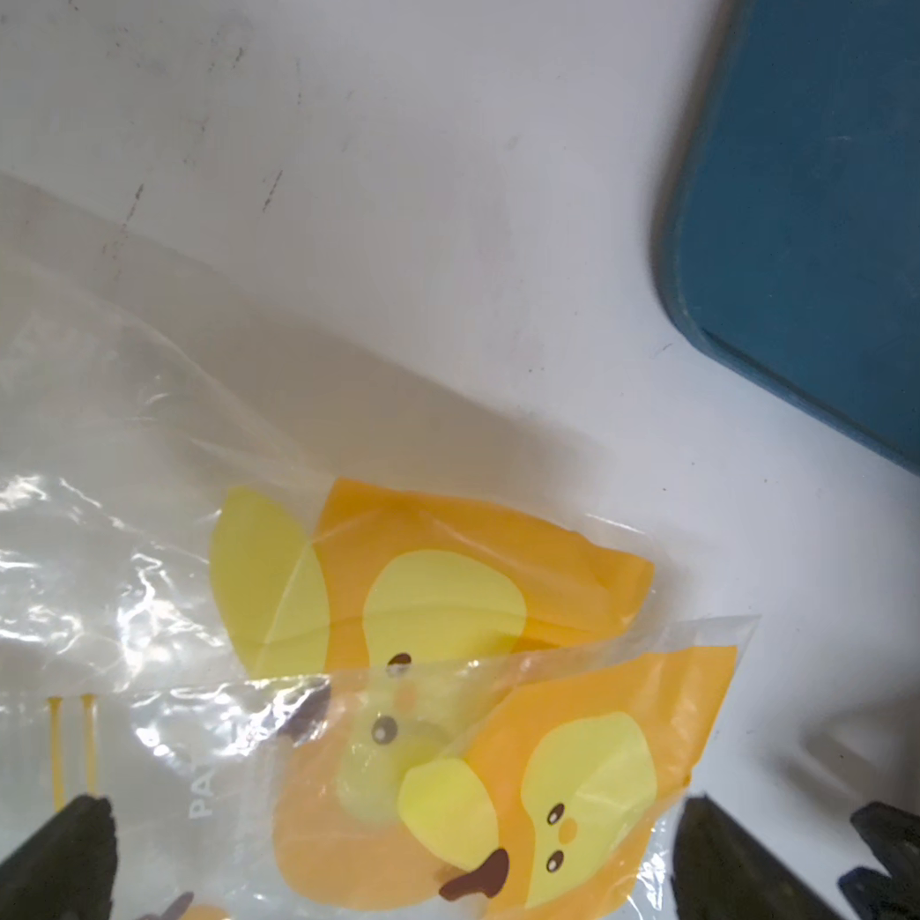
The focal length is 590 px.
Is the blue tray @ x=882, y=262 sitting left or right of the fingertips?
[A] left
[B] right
B
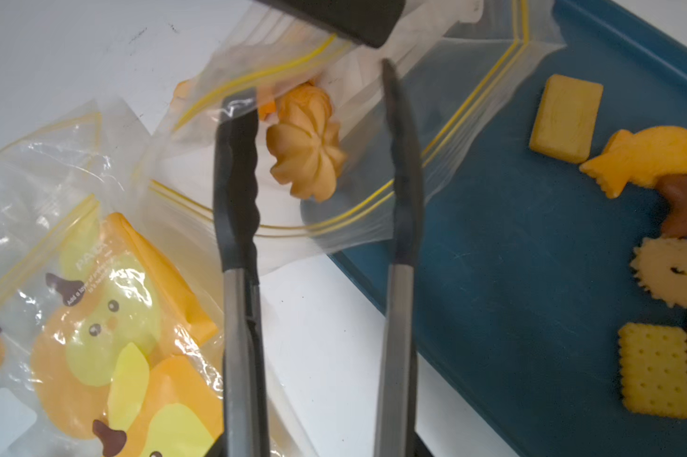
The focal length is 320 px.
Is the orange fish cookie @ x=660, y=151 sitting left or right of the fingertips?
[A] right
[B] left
A
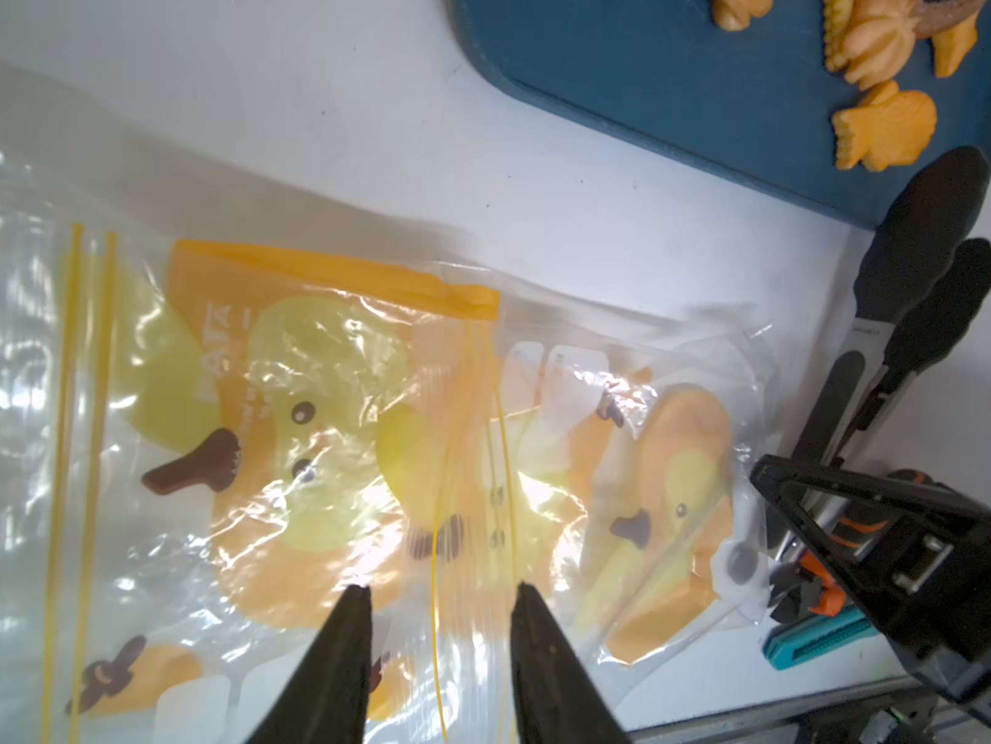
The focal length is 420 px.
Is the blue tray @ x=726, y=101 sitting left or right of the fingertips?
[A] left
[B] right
B
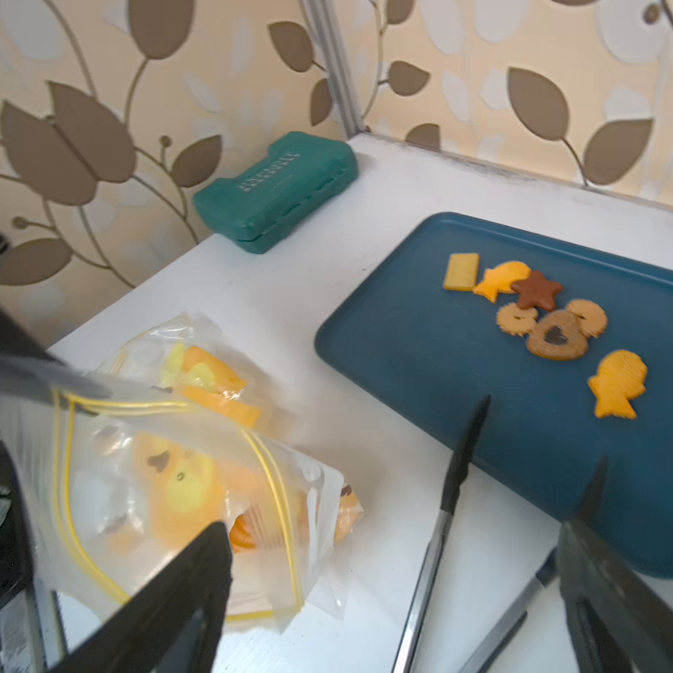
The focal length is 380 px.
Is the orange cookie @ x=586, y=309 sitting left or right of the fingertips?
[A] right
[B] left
A
